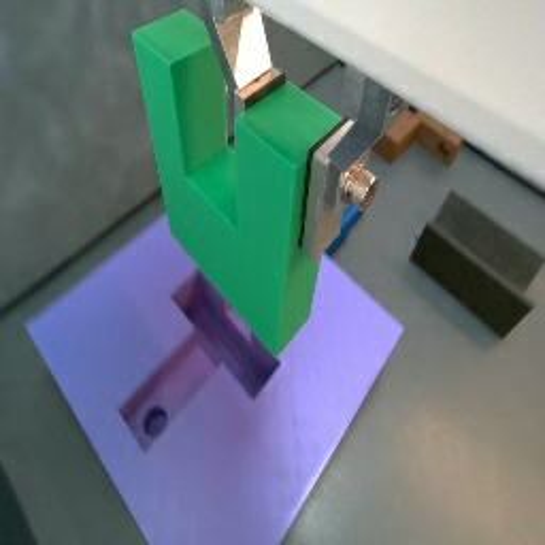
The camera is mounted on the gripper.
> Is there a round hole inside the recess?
Yes, there is a round hole at one end of the recess.
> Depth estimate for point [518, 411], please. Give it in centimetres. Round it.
33
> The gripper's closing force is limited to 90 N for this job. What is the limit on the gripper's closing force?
90 N
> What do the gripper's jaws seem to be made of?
Shiny metal
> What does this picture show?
A gripper holds a green U-shaped block above a purple board with a T-shaped recess, with a few other blocks lying on a grey surface.
